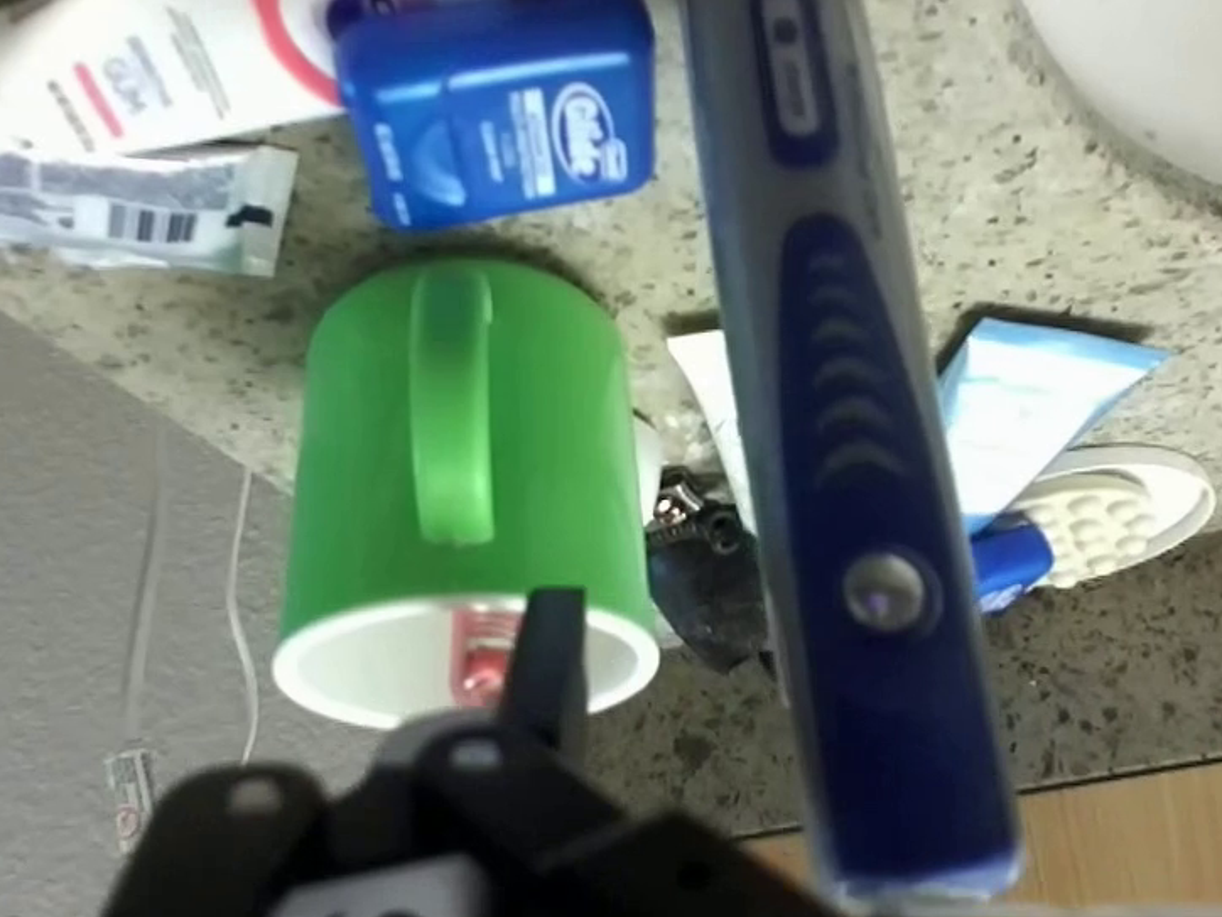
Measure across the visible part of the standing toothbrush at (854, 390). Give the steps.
Real span: about 2.2 cm
Endpoints: (738, 412), (934, 376)
Span in the image = sqrt((934 - 738)^2 + (412 - 376)^2) = 199 px
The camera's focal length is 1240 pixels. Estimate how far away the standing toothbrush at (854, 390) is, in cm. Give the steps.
Distance from the camera = focal length * real span / span in the image = 1240 * 2.2 / 199 = 13.7 cm
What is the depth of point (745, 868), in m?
0.09
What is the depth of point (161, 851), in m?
0.10
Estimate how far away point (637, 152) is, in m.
0.21
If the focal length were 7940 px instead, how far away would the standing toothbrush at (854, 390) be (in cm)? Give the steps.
Distance from the camera = focal length * real span / span in the image = 7940 * 2.2 / 199 = 87.8 cm
